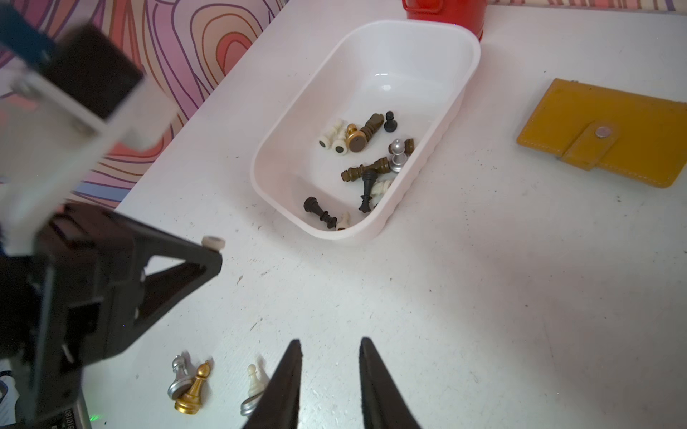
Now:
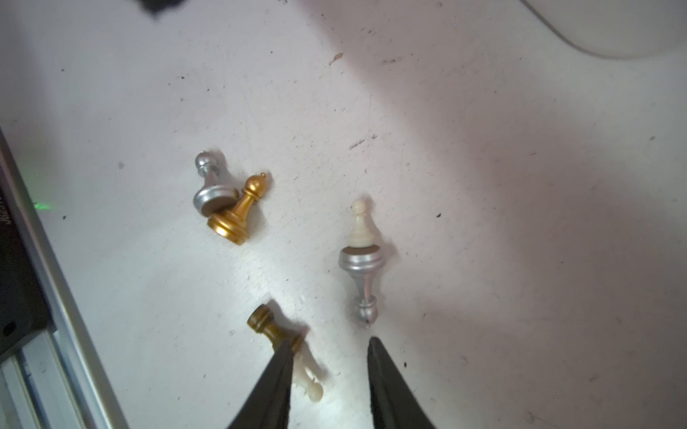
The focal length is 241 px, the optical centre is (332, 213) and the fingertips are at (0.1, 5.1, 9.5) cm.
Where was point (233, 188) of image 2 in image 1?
[191, 377]
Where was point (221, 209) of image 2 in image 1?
[182, 394]
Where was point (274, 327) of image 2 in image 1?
out of view
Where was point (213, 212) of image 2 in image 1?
[177, 398]
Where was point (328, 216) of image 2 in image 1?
[243, 377]
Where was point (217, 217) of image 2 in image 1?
[178, 401]
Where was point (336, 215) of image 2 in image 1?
[246, 375]
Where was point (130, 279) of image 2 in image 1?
out of view
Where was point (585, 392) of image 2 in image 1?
out of view
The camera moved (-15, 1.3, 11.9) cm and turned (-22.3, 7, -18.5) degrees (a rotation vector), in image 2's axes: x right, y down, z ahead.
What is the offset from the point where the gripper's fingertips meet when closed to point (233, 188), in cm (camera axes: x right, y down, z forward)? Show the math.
Match in image 1: (191, 377)
Lens distortion: small
Without the rotation = (191, 377) rotated by (22.3, -7, 18.5) degrees = (142, 222)
Shift in x = 142 - 233 = -91 px
Pixels from centre = 142 - 332 = -190 px
Depth = (focal length × move right - pixels from centre × move ahead) / shift = (241 × (-15) - (-190) × 11.9) / (-91) = (-3615 - (-2261)) / (-91) = -1354 / (-91) = 14.9 cm
Right of the camera = (x - centre x) × depth / focal length = (233 - 332) × 14.9 / 241 = -6.1 cm
Down from the camera = (y - centre y) × depth / focal length = (188 - 213) × 14.9 / 241 = -1.5 cm
From the fingertips = (right, down, depth) - fingertips = (-6.1, -1.5, 14.9) - (0.1, 5.1, 9.5) = (-6.2, -6.6, 5.4) cm
Between the fingers? no
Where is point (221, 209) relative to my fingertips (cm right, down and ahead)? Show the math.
Match in image 1: (182, 394)
Lens distortion: small
Without the rotation = (182, 394) rotated by (22.3, -7, 18.5) degrees = (132, 233)
Shift in x = 132 - 221 = -89 px
Pixels from centre = 132 - 332 = -200 px
Depth = (focal length × move right - pixels from centre × move ahead) / shift = (241 × (-15) - (-200) × 11.9) / (-89) = (-3615 - (-2380)) / (-89) = -1235 / (-89) = 13.9 cm
Right of the camera = (x - centre x) × depth / focal length = (221 - 332) × 13.9 / 241 = -6.4 cm
Down from the camera = (y - centre y) × depth / focal length = (209 - 213) × 13.9 / 241 = -0.2 cm
From the fingertips = (right, down, depth) - fingertips = (-6.4, -0.2, 13.9) - (0.1, 5.1, 9.5) = (-6.5, -5.3, 4.4) cm
Between the fingers? no
